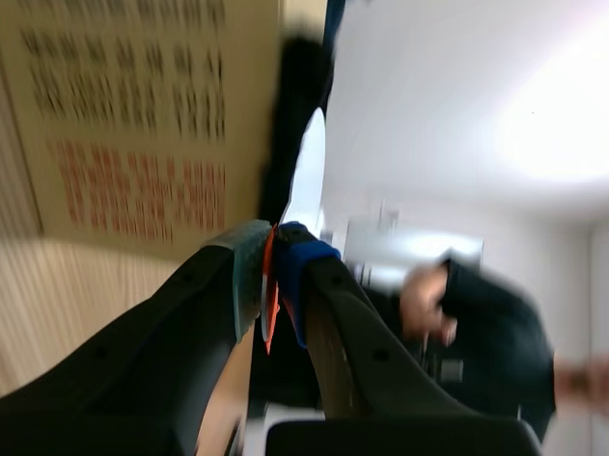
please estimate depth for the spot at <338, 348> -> 7.2 centimeters, roughly.
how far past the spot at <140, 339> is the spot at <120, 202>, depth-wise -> It's 8.2 centimeters farther away.
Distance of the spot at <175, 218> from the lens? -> 14.6 centimeters.
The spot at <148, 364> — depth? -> It's roughly 6.5 centimeters from the lens.
